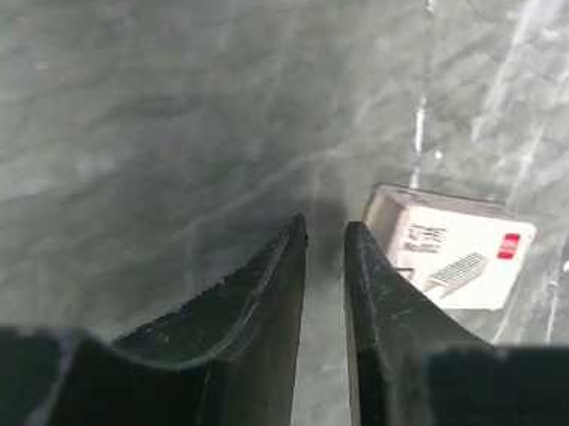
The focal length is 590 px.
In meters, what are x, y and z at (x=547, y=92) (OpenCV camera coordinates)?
(0.085, -0.039, 0.180)

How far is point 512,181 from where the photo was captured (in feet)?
0.620

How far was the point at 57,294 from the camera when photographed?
0.132 metres

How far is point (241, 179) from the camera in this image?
14.1 centimetres

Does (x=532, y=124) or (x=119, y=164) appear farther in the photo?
(x=532, y=124)

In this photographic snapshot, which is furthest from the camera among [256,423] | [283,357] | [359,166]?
[359,166]

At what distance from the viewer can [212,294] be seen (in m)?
0.098

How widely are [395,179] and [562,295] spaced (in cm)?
11.4

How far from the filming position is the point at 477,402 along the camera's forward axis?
3.2cm

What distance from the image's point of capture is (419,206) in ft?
0.494

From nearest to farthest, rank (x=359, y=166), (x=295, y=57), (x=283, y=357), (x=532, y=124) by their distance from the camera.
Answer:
(x=283, y=357) → (x=295, y=57) → (x=359, y=166) → (x=532, y=124)

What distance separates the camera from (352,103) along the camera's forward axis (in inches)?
5.79

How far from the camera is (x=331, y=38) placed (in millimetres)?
137

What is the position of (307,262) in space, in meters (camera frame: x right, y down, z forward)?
(0.007, 0.013, 0.161)

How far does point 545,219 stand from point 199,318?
0.524ft

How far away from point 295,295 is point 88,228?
0.151ft

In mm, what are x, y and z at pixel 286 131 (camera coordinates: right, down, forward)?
(1, -20, 142)

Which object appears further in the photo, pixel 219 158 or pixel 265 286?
pixel 219 158

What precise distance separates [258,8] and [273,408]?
8.1cm

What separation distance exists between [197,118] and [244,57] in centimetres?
1.7

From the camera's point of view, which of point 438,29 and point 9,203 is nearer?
point 9,203

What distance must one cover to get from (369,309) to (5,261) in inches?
3.02

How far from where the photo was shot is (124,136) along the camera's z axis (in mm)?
125
